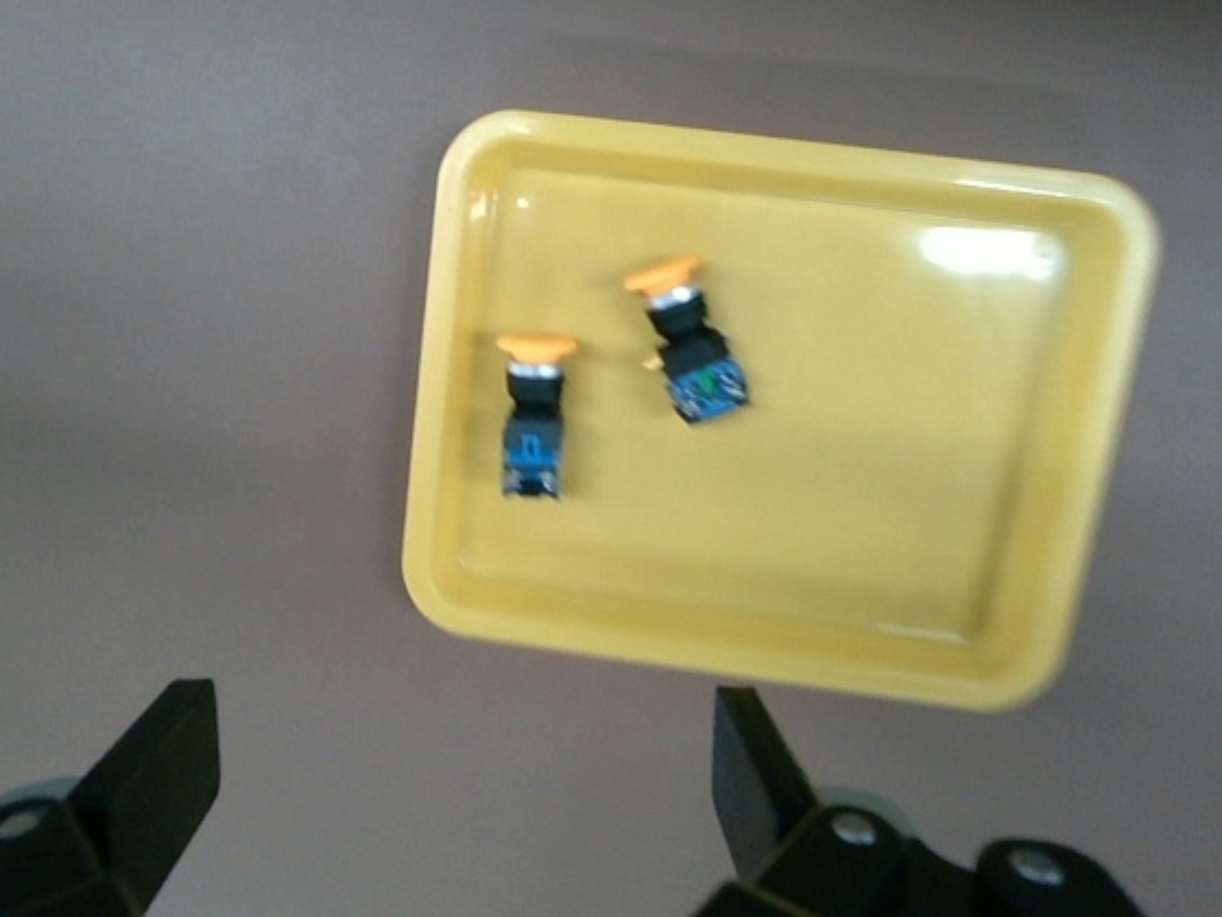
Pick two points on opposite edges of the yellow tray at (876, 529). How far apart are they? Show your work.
True size ≈ 33.3 cm
Edge pixels: (421, 369), (1108, 449)
Apparent size = sqrt((1108 - 421)^2 + (449 - 369)^2) = 692 px
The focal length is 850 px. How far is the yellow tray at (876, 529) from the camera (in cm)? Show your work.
Distance = focal length * true size / apparent size = 850 * 33.3 / 692 = 40.9 cm
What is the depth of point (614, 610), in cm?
44.9
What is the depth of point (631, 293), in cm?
43.2
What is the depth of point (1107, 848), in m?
0.453
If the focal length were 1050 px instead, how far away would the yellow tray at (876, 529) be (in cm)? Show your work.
Distance = focal length * true size / apparent size = 1050 * 33.3 / 692 = 50.5 cm
